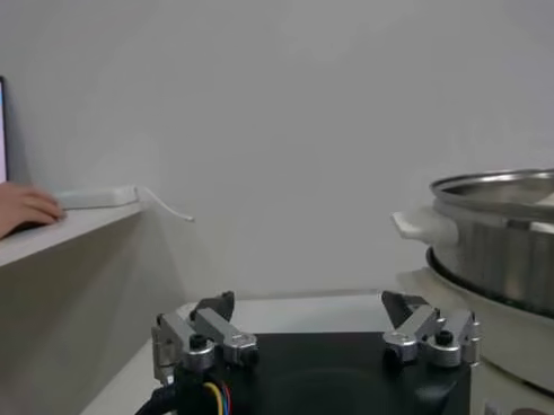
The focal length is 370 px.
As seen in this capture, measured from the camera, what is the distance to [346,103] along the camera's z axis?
614mm

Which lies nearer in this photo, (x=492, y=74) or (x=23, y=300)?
(x=492, y=74)

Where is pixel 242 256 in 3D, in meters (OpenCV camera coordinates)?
(-0.065, 0.092, 0.696)

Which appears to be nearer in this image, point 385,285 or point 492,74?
point 492,74

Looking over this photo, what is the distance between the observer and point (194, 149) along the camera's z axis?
668 mm

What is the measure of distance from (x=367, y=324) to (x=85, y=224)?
0.430 metres

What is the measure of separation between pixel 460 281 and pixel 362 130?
1.247ft

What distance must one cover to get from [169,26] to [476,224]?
1.924 ft

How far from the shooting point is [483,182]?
411 millimetres

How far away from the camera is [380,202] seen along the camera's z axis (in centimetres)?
63.8

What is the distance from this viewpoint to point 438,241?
29.5 cm

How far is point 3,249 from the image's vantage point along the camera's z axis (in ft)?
1.272

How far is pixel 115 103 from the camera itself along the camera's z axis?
673 millimetres

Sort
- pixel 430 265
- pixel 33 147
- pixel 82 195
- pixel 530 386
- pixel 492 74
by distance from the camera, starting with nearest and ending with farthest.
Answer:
pixel 530 386 → pixel 430 265 → pixel 492 74 → pixel 82 195 → pixel 33 147

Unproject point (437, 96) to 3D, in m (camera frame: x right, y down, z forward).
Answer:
(0.260, -0.180, 0.591)

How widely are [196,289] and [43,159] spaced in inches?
15.02

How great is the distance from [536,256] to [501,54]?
0.469 metres

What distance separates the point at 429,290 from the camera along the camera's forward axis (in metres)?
0.314

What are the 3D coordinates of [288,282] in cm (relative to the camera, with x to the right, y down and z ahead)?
(2.2, 14.0, 69.3)

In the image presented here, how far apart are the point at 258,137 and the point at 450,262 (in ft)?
1.385

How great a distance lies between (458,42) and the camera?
1.873 ft

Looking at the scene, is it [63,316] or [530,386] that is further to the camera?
[63,316]

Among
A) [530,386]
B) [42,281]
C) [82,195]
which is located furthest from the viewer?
[42,281]
